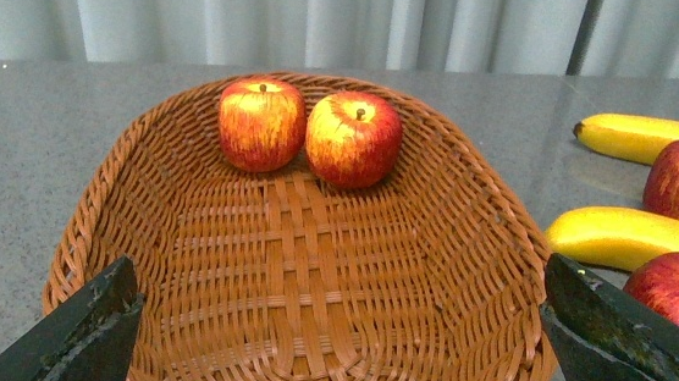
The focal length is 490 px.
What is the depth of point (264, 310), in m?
0.272
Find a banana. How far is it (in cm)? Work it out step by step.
Pixel: (610, 237)
Edges: (607, 267), (617, 208)
Size in pixels = sqrt((617 - 607)^2 + (267 - 208)^2) = 60 px
True size: about 4.0 cm
Distance from the camera = focal length * true size / size in pixels = 490 * 4.0 / 60 = 32.7 cm
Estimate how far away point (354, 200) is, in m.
0.359
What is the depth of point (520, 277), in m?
0.231
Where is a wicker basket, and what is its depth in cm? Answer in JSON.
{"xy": [316, 314], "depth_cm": 27.0}
